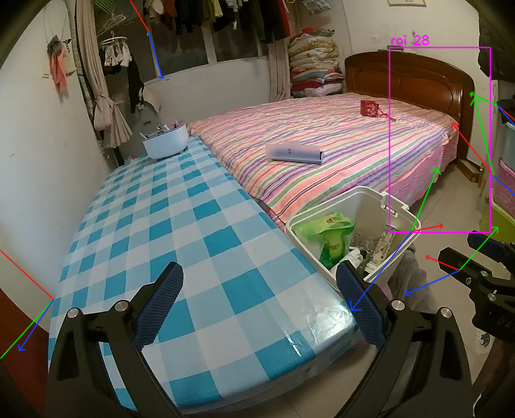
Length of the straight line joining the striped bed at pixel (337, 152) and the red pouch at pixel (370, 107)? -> Around 679 millimeters.
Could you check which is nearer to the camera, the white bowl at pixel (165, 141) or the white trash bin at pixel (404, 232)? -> That would be the white trash bin.
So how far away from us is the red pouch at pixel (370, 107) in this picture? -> It's about 893 millimeters away.
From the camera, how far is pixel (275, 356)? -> The depth is 172 millimeters.
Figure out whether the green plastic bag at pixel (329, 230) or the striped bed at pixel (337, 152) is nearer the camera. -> The green plastic bag is in front.
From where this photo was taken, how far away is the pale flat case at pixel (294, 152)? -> 493 millimeters or so.
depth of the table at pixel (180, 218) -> 409 millimeters from the camera.
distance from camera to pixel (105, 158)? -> Its depth is about 1335 millimeters.
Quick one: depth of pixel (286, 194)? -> Depth: 433 millimeters.
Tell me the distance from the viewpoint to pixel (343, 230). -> 336 millimeters from the camera.
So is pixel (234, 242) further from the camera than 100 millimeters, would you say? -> yes
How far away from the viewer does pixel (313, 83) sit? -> Maybe 2170 millimeters.
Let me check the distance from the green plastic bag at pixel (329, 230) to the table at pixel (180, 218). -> Roughly 303 millimeters in a straight line.
